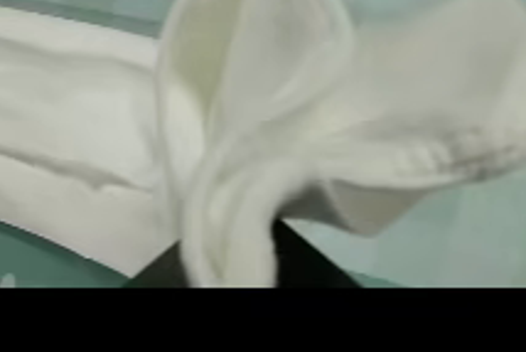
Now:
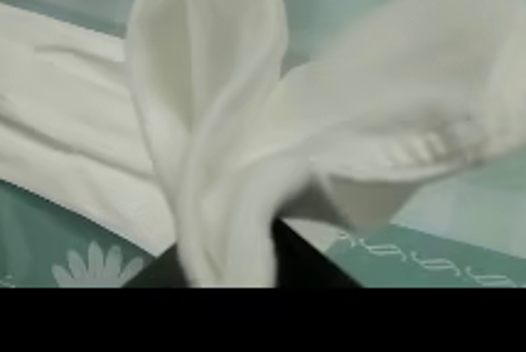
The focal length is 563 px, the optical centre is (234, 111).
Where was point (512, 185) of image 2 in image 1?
[439, 221]
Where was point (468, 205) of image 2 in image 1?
[391, 242]
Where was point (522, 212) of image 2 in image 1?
[448, 251]
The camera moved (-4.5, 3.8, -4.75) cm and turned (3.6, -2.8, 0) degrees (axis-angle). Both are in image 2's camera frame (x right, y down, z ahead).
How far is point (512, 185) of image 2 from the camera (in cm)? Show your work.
Match in image 1: (439, 221)
Lens distortion: small
Corrected for the turn = (439, 221) rotated by (-3.6, 2.8, 0) degrees = (474, 261)
Disparity in y = 261 - 185 = 76 px
Pixels from centre = 261 - 111 = 150 px
Depth = (focal length · move down - pixels from centre · move ahead) / disparity = (563 · 3.8 - 150 · (-4.75)) / 76 = (2139.4 - (-712.5)) / 76 = 2851.9 / 76 = 37.5 cm
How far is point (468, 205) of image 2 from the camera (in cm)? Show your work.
Match in image 1: (391, 242)
Lens distortion: small
Corrected for the turn = (391, 242) rotated by (-3.6, 2.8, 0) degrees = (424, 282)
Disparity in y = 282 - 205 = 77 px
Pixels from centre = 282 - 111 = 171 px
Depth = (focal length · move down - pixels from centre · move ahead) / disparity = (563 · 3.8 - 171 · (-4.75)) / 77 = (2139.4 - (-812.25)) / 77 = 2951.65 / 77 = 38.3 cm
